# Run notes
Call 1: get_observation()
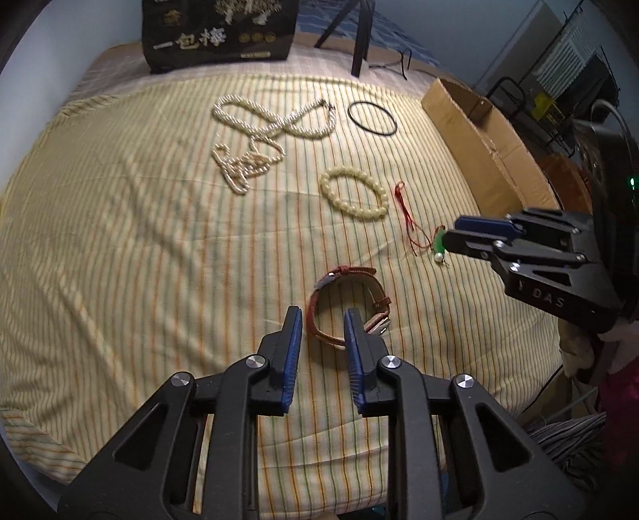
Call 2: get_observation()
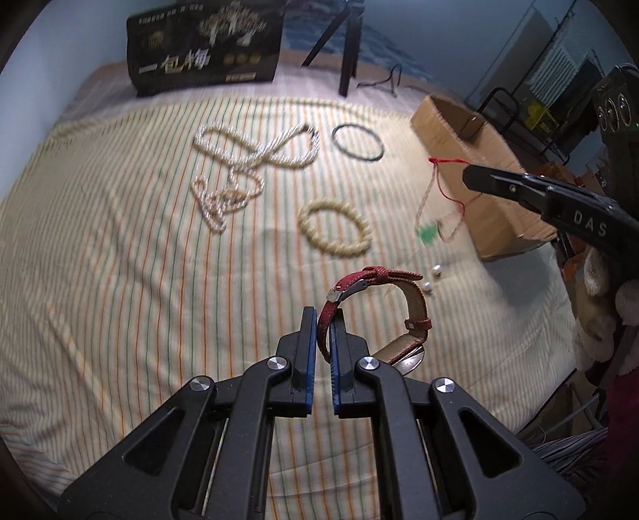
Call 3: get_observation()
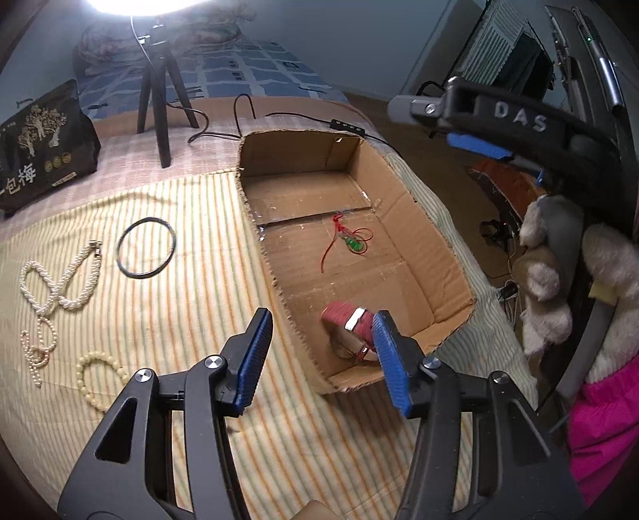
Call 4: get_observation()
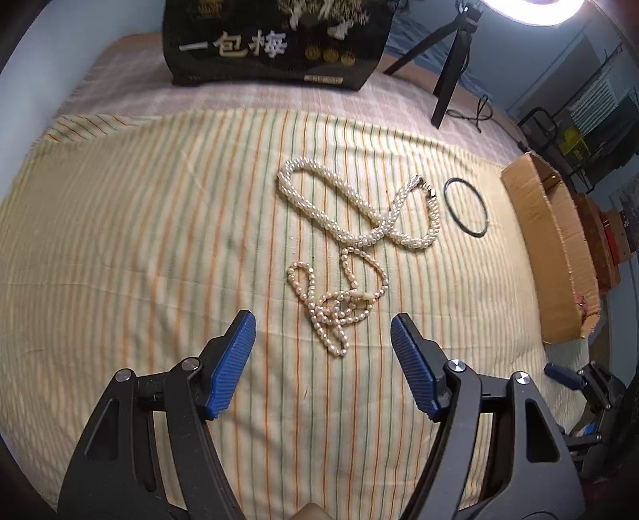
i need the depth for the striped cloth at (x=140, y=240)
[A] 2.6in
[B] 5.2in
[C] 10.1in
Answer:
[B]
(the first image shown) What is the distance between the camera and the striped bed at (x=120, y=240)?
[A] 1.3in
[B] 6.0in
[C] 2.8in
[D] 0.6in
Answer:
[B]
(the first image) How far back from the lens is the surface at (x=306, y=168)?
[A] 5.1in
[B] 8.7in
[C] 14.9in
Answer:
[B]
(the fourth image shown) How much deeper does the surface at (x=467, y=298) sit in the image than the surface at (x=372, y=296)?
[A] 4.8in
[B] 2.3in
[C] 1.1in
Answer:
[C]
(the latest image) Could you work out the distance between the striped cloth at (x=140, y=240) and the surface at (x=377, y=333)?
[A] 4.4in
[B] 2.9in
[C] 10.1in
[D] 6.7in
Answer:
[D]
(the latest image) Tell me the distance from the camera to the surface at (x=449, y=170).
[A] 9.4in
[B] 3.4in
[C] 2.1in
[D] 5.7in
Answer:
[A]
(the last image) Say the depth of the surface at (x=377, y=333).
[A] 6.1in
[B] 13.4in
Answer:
[A]
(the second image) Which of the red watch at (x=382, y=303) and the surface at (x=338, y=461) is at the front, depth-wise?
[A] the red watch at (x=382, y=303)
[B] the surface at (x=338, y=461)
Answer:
[B]
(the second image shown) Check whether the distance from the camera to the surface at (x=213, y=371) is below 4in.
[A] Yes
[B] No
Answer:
[B]
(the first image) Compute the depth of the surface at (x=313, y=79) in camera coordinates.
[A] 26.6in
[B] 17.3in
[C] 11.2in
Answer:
[C]
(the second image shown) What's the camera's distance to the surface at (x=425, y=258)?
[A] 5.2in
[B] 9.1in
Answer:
[B]
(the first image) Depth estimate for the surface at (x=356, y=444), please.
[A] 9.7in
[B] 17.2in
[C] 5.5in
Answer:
[C]
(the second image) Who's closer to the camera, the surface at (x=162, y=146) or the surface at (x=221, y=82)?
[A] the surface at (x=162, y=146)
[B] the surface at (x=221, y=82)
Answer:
[A]
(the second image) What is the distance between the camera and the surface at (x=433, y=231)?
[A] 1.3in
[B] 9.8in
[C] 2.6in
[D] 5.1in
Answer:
[B]
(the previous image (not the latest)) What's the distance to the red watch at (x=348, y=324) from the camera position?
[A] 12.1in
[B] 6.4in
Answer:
[B]
